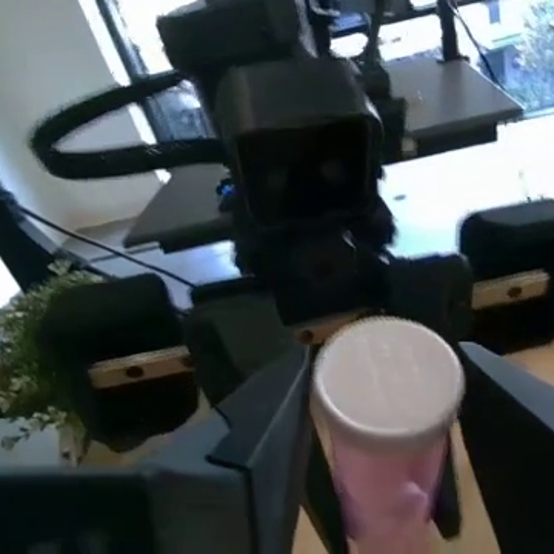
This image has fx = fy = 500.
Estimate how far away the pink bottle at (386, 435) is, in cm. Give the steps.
Actual size: about 2.1 cm
Opposite edges: (330, 435), (448, 435)
Apparent size = 448 - 330 = 118 px
Depth = focal length * actual size / apparent size = 500 * 2.1 / 118 = 8.9 cm
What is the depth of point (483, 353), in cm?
10.0
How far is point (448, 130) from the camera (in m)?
0.865
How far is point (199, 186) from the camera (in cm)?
110.8
